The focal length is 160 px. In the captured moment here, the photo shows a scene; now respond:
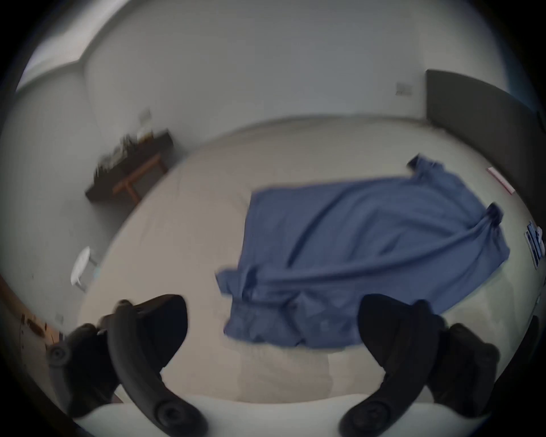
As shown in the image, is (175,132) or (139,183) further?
(139,183)

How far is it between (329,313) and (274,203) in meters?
0.263

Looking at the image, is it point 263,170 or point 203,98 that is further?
point 203,98

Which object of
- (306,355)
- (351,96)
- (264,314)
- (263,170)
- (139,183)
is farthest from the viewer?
(139,183)

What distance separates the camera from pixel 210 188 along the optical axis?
19.96 inches

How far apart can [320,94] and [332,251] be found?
3.859 ft

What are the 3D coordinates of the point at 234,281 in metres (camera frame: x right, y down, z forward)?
(-0.060, 0.098, 0.237)

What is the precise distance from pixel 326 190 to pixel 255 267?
0.242m

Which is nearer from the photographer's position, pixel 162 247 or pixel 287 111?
pixel 162 247

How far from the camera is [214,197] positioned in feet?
1.497

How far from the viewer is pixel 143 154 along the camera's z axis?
869 mm

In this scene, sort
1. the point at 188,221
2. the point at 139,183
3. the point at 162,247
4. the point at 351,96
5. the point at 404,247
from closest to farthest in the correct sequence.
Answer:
the point at 404,247 < the point at 162,247 < the point at 188,221 < the point at 351,96 < the point at 139,183

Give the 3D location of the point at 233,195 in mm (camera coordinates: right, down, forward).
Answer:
(-113, -66, 442)

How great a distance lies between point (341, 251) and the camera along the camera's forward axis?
24.8 cm

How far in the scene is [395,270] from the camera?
0.194m

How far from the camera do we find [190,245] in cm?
33.7

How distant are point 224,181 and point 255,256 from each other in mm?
330

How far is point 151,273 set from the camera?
295 millimetres

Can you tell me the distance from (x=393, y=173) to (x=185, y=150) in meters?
1.520

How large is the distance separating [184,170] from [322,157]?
0.662 metres

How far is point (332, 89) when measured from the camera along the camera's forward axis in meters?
0.867

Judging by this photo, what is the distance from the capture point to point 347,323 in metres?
0.161

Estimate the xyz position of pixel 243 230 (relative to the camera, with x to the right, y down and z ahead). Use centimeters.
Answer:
(-6.3, 2.4, 33.6)
